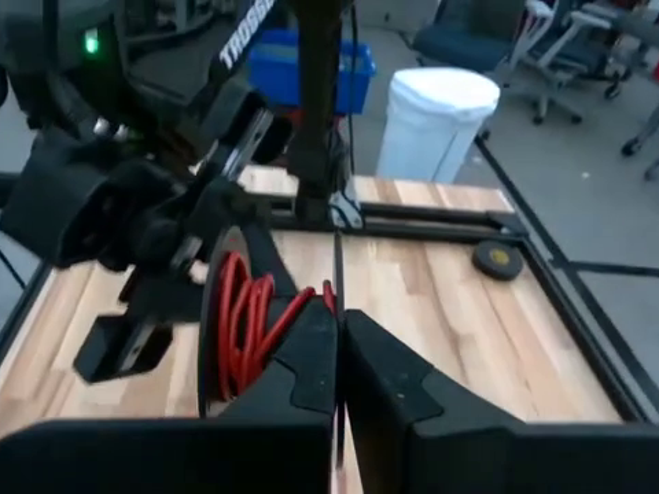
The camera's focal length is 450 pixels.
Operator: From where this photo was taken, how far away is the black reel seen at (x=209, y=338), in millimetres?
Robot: It's roughly 103 millimetres from the lens.
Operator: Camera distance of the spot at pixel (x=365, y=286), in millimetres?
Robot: Looks like 653 millimetres.
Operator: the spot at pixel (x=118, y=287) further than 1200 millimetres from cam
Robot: No.
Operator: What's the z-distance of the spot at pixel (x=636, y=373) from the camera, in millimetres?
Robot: About 1675 millimetres.
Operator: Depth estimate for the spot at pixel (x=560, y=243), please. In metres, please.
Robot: 2.220 metres.
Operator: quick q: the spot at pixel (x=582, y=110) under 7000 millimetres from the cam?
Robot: Yes.
